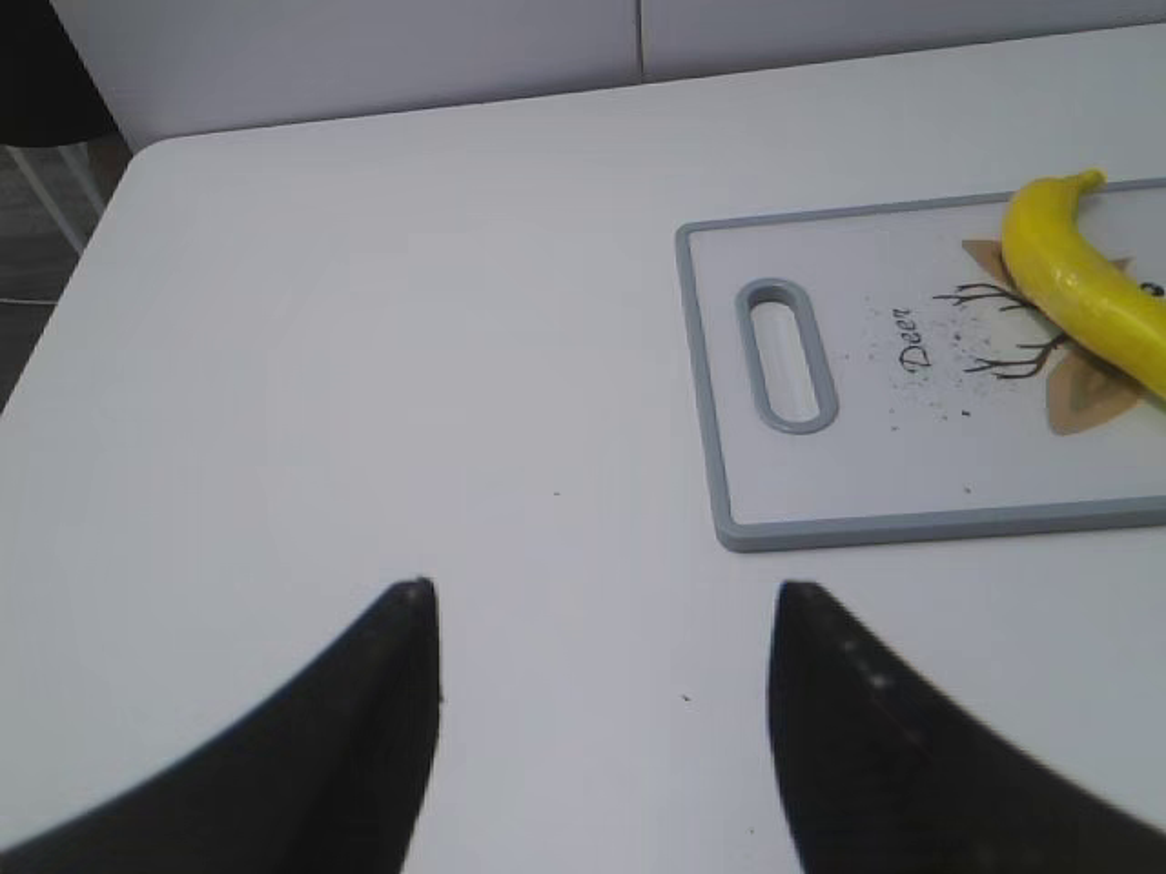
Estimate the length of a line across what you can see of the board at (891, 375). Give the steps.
Real size ≈ 19.4 cm
Opposite edges: (696, 394), (1091, 357)
Size in pixels = √((1091 - 696)² + (394 - 357)²) = 397 px
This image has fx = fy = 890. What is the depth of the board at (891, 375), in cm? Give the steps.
Depth = focal length · real size / size in pixels = 890 · 19.4 / 397 = 43.5 cm
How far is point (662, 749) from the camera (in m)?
0.345
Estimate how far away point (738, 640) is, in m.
0.372
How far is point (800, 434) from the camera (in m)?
0.432
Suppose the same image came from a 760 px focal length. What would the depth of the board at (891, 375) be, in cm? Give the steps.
Depth = focal length · real size / size in pixels = 760 · 19.4 / 397 = 37.1 cm
